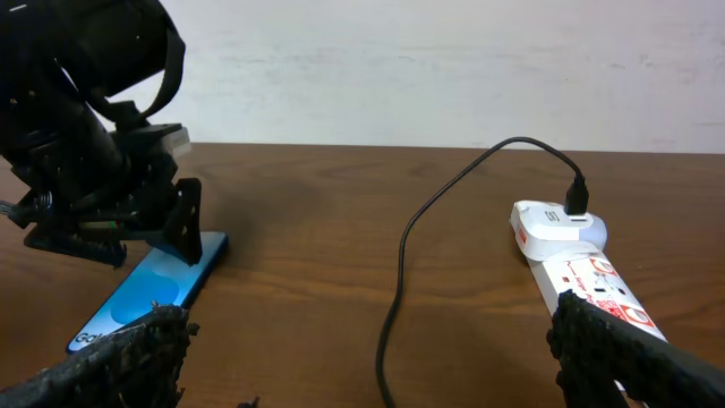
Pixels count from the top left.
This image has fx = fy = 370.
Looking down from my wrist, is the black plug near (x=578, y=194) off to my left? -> No
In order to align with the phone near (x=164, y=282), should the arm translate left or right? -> left
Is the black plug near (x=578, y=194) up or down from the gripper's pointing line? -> down
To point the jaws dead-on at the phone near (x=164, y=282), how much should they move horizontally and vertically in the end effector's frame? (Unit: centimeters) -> left 18.1, down 13.7
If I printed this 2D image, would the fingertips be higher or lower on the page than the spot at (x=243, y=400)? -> Higher
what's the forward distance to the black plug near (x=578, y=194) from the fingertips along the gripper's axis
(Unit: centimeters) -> 22.8
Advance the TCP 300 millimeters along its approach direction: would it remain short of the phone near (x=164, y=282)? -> No
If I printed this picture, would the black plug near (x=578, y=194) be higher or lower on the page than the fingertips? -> Higher
